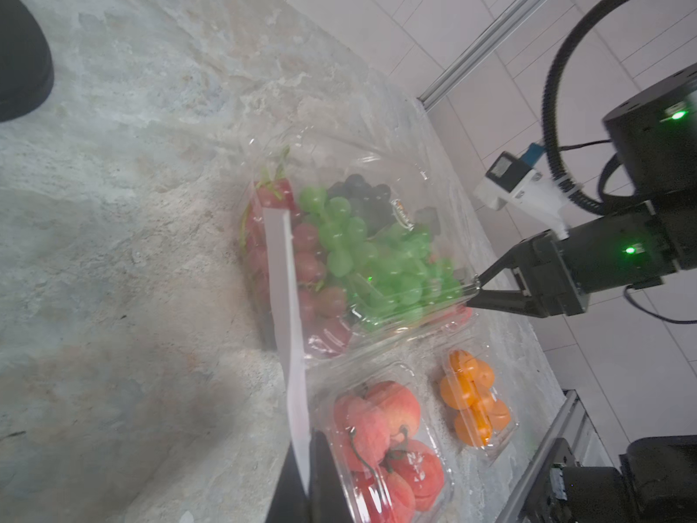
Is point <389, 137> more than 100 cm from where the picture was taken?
No.
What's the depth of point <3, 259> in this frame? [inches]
About 4.6 in.
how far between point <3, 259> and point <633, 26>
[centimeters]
About 88.6 cm.
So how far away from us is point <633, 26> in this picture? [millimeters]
About 596 mm.
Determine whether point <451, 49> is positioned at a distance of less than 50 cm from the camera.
No.
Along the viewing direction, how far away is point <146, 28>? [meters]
About 0.239 m.
